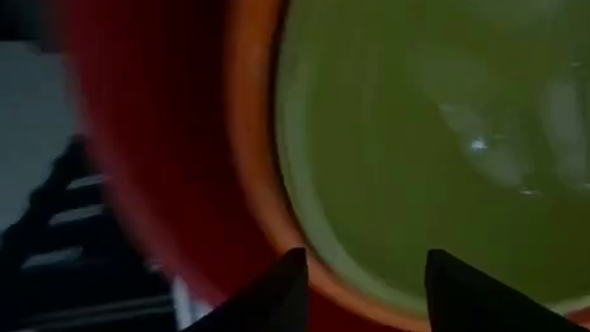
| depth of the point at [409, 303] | 15 centimeters |
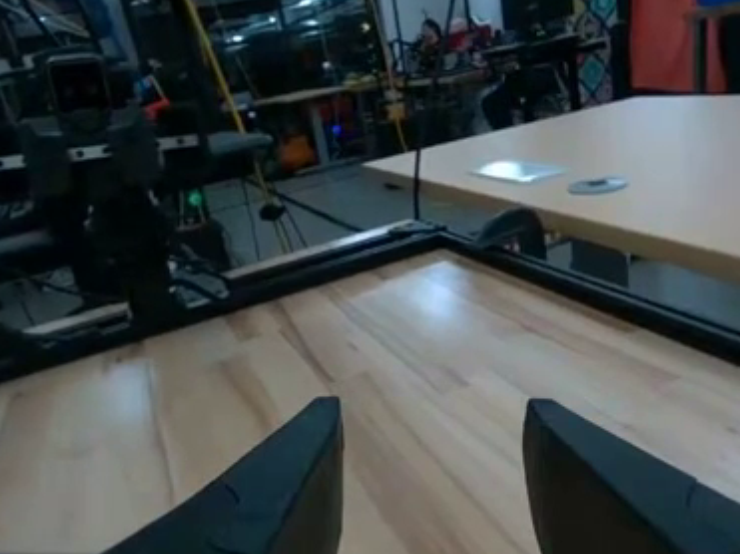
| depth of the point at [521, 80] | 373 centimeters |
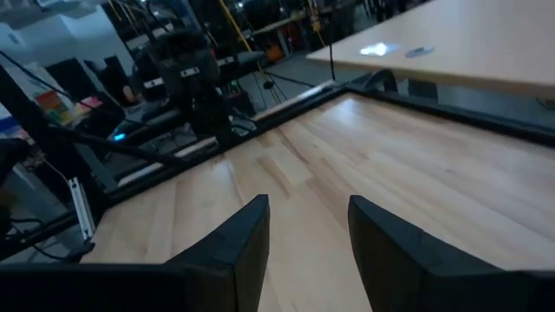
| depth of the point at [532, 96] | 44 centimeters |
